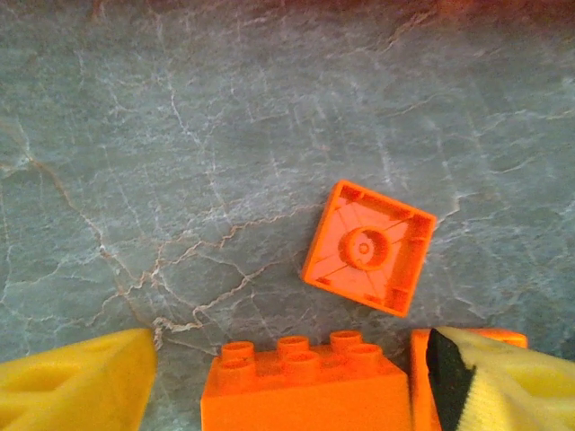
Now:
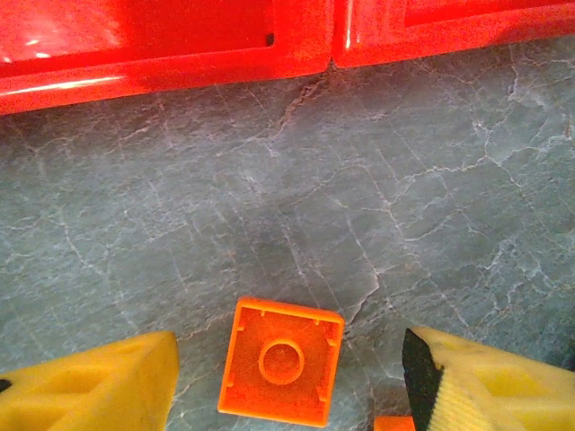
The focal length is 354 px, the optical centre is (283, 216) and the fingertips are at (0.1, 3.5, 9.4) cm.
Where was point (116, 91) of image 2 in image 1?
out of view
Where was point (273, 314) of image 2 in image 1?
[370, 200]
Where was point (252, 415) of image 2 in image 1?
[337, 292]
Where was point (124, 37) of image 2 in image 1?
out of view
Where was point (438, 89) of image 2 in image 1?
[536, 41]
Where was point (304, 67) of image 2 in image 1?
out of view
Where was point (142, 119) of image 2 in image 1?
[263, 10]
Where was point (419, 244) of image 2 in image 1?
[500, 178]
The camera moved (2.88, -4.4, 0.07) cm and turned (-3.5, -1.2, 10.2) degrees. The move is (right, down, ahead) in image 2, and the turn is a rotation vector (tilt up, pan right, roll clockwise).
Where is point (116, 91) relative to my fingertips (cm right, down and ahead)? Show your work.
Same point in image 1: out of view, so can't triangulate
Depth by eye ≈ 8.7 cm
Right of the camera = (x - centre x) × depth / focal length = (116 - 283) × 8.7 / 354 = -4.1 cm
Down from the camera = (y - centre y) × depth / focal length = (91 - 216) × 8.7 / 354 = -3.1 cm
Offset = (right, down, depth) - fingertips = (-4.1, -3.1, 8.7) - (0.1, 3.5, 9.4) = (-4.2, -6.6, -0.7) cm
Between the fingers? no
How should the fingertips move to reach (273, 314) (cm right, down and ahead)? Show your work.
Same point in image 1: (370, 200)
Lens distortion: small
Without the rotation = (370, 200) rotated by (3.5, 1.2, -10.2) degrees = (372, 162)
Shift in y = 162 - 314 = -152 px
Pixels from centre = 162 - 216 = -54 px
Depth = (focal length × move down - pixels from centre × move ahead) / shift = (354 × (-4.4) - (-54) × 0.07) / (-152) = (-1557.6 - (-3.78)) / (-152) = -1553.82 / (-152) = 10.2 cm
Right of the camera = (x - centre x) × depth / focal length = (273 - 283) × 10.2 / 354 = -0.3 cm
Down from the camera = (y - centre y) × depth / focal length = (314 - 216) × 10.2 / 354 = 2.8 cm
Offset = (right, down, depth) - fingertips = (-0.3, 2.8, 10.2) - (0.1, 3.5, 9.4) = (-0.4, -0.7, 0.8) cm
Between the fingers? maybe
